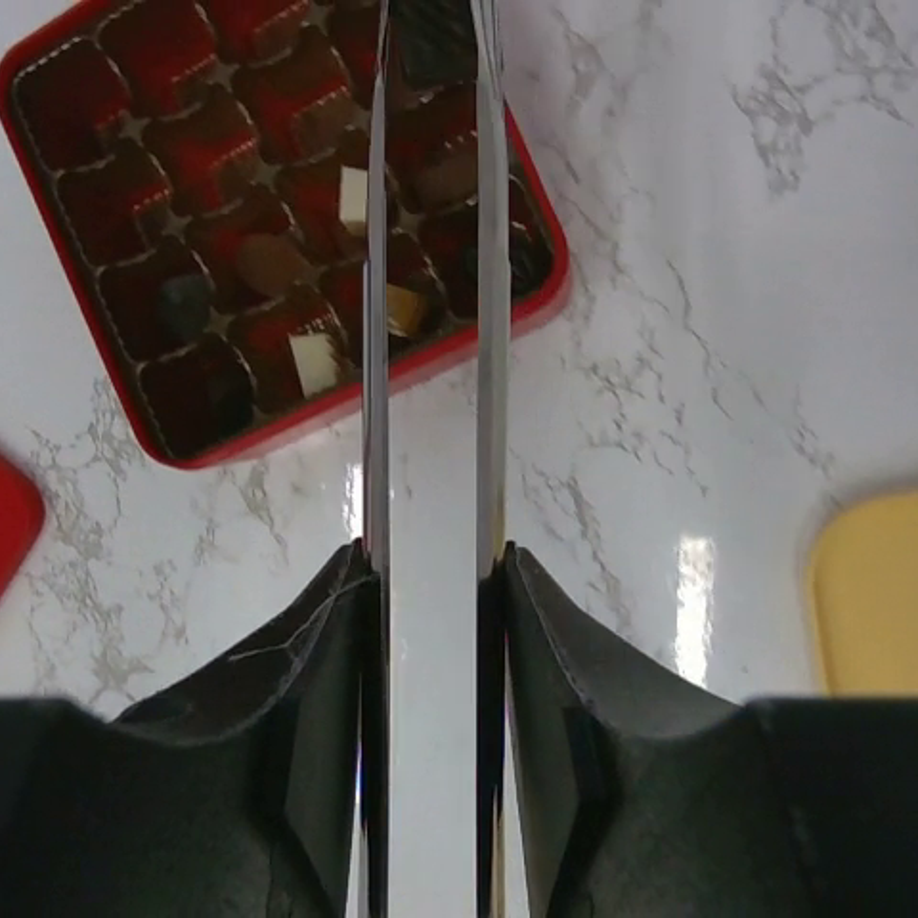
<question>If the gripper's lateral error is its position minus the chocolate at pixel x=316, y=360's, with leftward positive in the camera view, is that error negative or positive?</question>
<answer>Negative</answer>
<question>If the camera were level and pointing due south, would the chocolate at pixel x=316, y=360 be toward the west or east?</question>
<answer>East</answer>
